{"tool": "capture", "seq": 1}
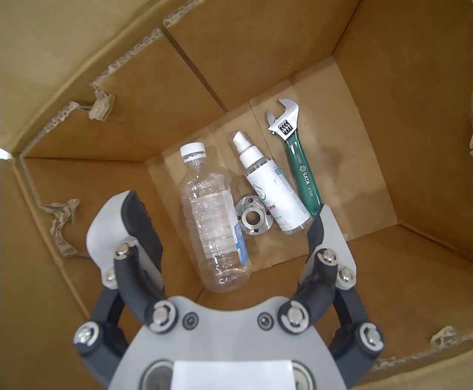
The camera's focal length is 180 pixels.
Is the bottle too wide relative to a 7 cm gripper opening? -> no
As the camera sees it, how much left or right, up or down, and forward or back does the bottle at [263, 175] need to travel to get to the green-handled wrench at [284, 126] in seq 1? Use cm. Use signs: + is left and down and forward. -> -2.8, -6.1, +1.0
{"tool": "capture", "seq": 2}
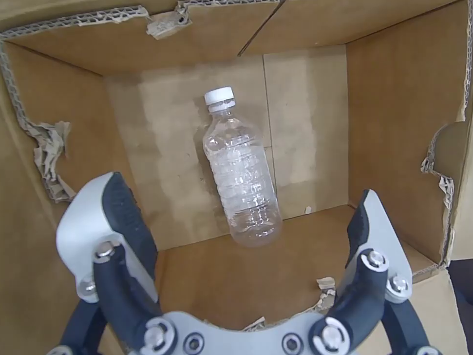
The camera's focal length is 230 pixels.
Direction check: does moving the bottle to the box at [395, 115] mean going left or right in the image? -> right
